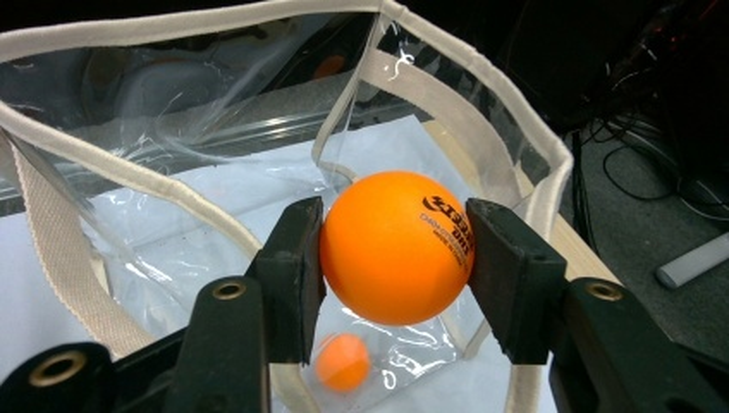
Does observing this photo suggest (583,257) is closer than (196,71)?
No

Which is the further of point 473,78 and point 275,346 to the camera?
point 473,78

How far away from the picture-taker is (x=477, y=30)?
4.066 ft

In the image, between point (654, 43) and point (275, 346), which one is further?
point (654, 43)

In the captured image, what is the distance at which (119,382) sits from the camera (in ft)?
0.196

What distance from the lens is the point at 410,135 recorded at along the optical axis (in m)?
0.452

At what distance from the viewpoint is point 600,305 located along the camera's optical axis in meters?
0.062

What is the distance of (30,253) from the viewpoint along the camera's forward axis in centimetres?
30.5

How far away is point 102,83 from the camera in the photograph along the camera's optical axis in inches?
7.26

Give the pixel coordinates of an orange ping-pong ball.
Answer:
(396, 248)

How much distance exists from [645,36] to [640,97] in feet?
0.925

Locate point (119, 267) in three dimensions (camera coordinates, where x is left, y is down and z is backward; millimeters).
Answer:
(202, 51, -307)

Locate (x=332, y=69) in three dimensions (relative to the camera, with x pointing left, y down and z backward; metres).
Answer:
(0.023, -0.101, -0.276)

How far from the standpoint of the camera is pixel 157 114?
22.3cm

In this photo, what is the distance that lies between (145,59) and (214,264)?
7.21 inches

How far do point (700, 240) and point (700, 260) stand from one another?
0.434ft

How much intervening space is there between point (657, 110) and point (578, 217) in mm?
732

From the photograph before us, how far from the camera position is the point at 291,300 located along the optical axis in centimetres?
7.1
